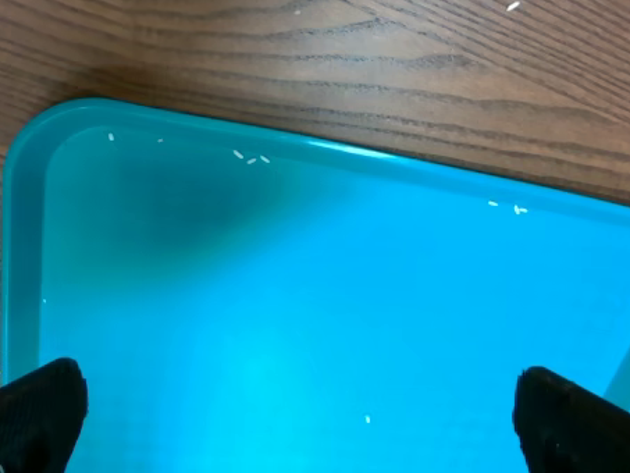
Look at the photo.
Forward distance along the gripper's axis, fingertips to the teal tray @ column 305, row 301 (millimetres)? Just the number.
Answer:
153
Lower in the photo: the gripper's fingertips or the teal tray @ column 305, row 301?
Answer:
the gripper's fingertips
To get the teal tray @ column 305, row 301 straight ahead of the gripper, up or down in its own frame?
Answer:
down
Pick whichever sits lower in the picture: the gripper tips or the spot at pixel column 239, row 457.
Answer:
the spot at pixel column 239, row 457
